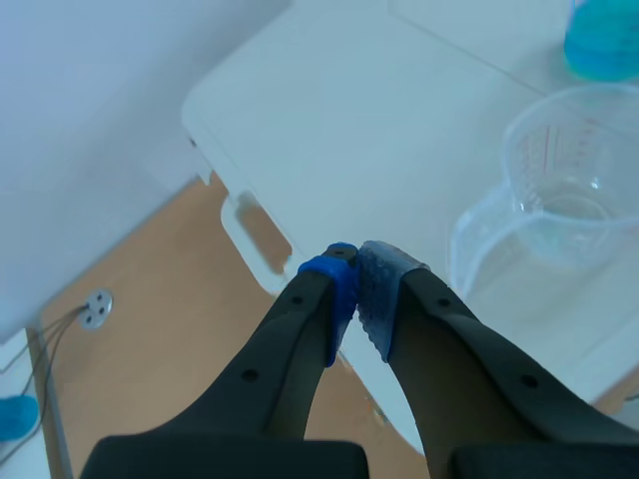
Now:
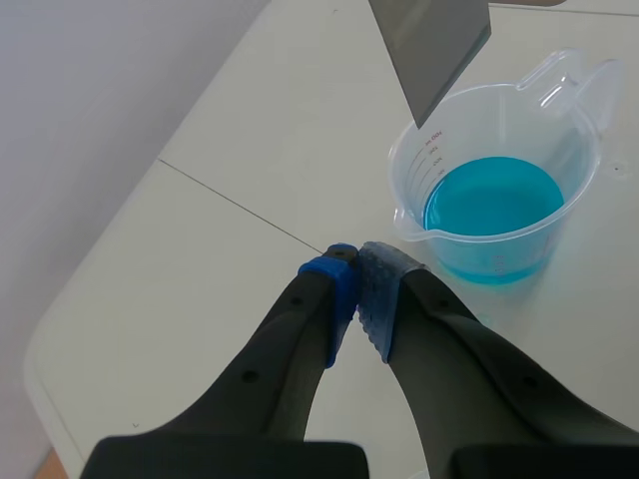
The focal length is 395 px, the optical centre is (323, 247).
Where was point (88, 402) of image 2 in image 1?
[234, 132]
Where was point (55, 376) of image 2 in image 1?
[205, 115]
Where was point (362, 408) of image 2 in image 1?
[474, 145]
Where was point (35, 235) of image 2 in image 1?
[191, 23]
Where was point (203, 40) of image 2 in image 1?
out of view
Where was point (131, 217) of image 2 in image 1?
[290, 16]
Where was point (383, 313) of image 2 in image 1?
on the gripper
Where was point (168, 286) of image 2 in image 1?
[319, 65]
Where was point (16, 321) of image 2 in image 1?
[152, 95]
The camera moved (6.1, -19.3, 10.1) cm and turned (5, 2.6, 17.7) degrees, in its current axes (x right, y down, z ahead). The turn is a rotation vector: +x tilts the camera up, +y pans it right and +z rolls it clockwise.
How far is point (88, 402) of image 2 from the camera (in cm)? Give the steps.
Match in image 1: (234, 132)
Lens distortion: small
Corrected for the turn = (234, 132) rotated by (-5, -2.6, -17.7) degrees = (192, 202)
Parallax in y = 202 - 402 = -200 px
Pixels from centre = 202 - 247 = -45 px
Depth = (focal length * move down - pixels from centre * move ahead) / parallax = (395 * (-19.3) - (-45) * 10.1) / (-200) = (-7623.5 - (-454.5)) / (-200) = -7169 / (-200) = 35.8 cm
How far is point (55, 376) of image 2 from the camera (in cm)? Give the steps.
Match in image 1: (205, 115)
Lens distortion: small
Corrected for the turn = (205, 115) rotated by (-5, -2.6, -17.7) degrees = (159, 194)
Parallax in y = 194 - 376 = -182 px
Pixels from centre = 194 - 247 = -53 px
Depth = (focal length * move down - pixels from centre * move ahead) / parallax = (395 * (-19.3) - (-53) * 10.1) / (-182) = (-7623.5 - (-535.3)) / (-182) = -7088.2 / (-182) = 38.9 cm
